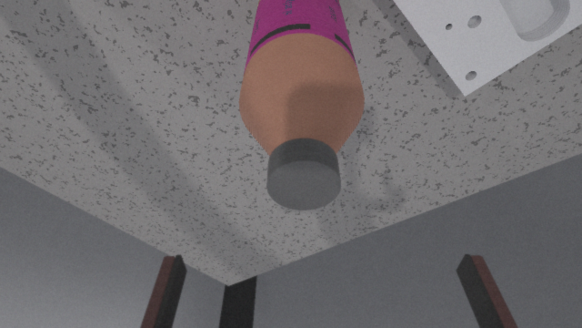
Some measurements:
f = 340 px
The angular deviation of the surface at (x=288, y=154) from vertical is 0 degrees.
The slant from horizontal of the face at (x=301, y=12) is 90 degrees.
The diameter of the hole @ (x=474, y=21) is 0.9 cm.
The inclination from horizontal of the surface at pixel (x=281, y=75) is 61 degrees.
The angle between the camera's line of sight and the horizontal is 45 degrees.
